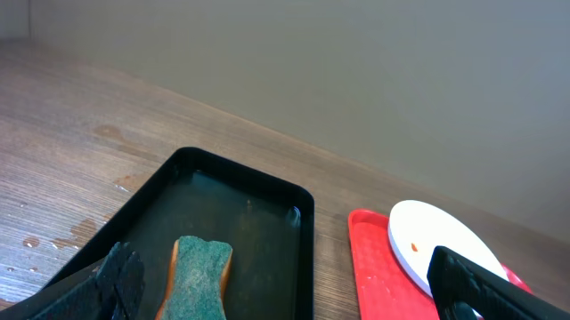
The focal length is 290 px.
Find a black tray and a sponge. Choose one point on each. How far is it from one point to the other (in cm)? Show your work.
Black tray: at (208, 199), depth ≈ 35.7 cm
Sponge: at (200, 261), depth ≈ 25.0 cm
Offset in the image plane ≈ 4.5 cm
Depth offset = 35.7 - 25.0 = 10.7 cm
Distance = √(offset in the image plane² + depth offset²) = √(4.5² + 10.7²) = 11.6 cm
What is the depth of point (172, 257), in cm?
24.9
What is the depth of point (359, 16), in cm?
50.8
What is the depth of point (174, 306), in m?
0.213
